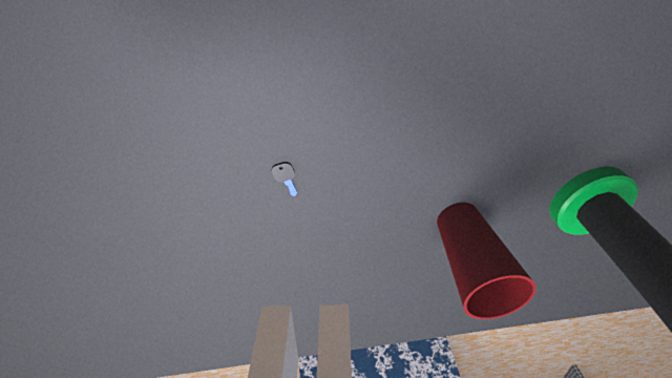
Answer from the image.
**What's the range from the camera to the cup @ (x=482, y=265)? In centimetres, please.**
35.3

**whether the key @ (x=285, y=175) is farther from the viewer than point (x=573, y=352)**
No

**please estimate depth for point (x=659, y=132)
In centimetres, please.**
39.7

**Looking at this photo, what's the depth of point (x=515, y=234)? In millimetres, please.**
475

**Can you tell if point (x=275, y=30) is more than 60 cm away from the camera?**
No

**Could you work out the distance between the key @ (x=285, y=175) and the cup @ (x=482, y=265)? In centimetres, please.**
20.6

